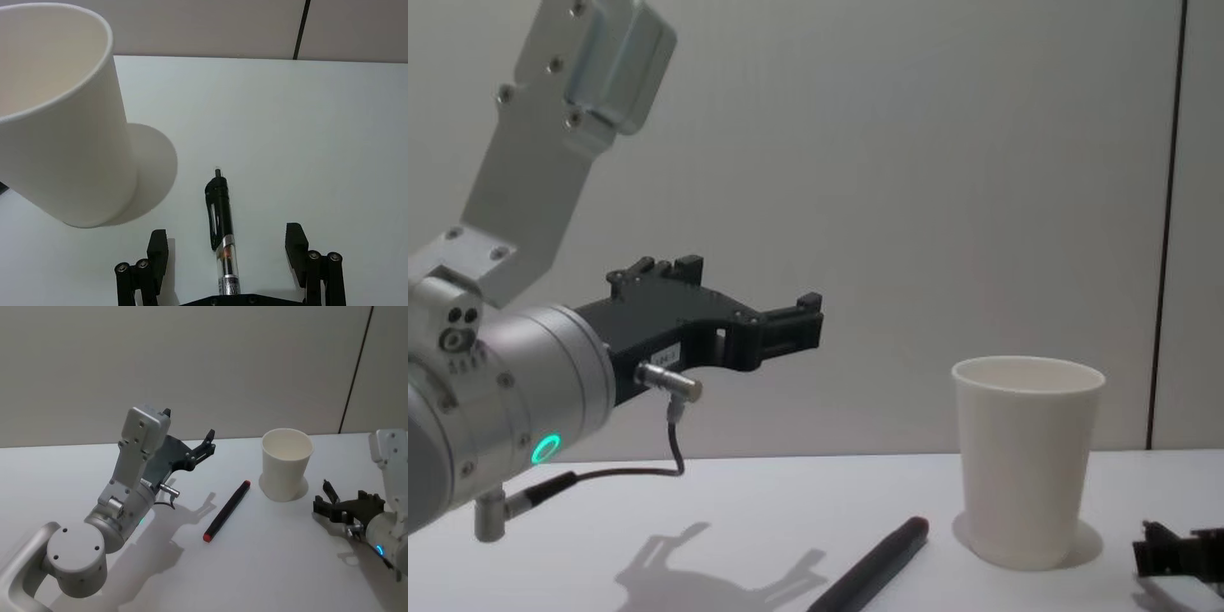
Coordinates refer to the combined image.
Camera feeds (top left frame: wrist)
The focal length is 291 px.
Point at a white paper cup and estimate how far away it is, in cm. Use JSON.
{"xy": [57, 114], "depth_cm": 10.7}
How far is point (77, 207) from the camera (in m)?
0.16
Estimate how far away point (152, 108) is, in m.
0.26
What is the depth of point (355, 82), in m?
0.28
